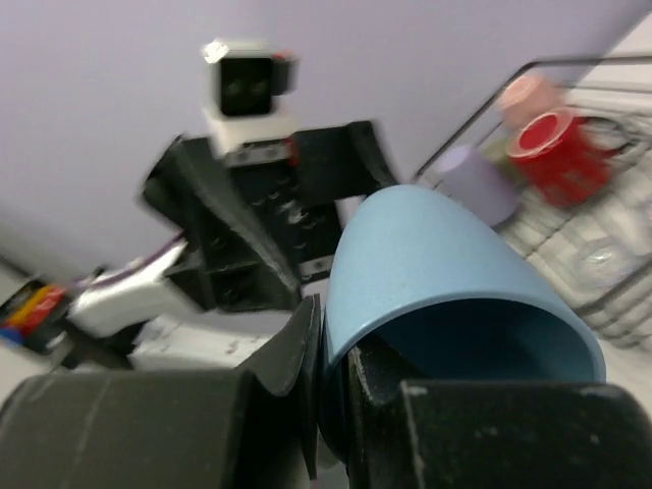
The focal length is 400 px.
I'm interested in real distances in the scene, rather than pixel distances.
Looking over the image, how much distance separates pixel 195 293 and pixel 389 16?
52.1 centimetres

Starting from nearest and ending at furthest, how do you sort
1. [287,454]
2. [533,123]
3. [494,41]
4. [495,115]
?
[287,454] → [533,123] → [494,41] → [495,115]

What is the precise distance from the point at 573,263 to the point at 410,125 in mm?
365

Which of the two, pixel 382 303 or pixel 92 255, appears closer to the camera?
pixel 382 303

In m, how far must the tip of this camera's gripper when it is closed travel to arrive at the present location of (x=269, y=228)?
0.116

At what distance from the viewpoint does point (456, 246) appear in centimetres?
10.9

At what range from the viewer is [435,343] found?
160 mm

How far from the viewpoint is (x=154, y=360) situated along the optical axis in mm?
506

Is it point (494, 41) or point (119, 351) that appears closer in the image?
point (119, 351)

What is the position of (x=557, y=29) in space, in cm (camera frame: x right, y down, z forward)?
(37.5, -37.2, 66.3)

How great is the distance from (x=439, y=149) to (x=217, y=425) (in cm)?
74.1

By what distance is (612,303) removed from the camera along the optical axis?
390 millimetres

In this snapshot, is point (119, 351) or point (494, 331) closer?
point (494, 331)

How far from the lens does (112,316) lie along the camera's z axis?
18.37 inches

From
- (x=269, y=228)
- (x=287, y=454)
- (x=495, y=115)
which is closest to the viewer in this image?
(x=287, y=454)

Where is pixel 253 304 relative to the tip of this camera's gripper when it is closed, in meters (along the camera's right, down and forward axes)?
(-0.041, 0.010, 0.060)

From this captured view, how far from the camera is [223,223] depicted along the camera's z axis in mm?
226

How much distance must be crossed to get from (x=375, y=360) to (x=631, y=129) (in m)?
0.584

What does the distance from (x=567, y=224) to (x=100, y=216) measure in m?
0.724

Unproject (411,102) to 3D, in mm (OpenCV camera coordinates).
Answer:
(131, -253, 681)

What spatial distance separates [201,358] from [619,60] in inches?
29.17

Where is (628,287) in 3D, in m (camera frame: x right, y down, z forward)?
(0.288, 0.036, 0.388)

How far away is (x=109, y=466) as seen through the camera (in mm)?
30

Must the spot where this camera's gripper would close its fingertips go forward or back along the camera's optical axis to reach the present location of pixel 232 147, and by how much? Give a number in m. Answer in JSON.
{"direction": "forward", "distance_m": 0.100}

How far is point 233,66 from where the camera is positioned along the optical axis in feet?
0.792

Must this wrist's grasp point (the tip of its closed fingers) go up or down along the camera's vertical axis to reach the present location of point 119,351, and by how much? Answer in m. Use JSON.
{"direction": "down", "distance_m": 0.111}

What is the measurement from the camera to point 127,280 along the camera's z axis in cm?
42.7
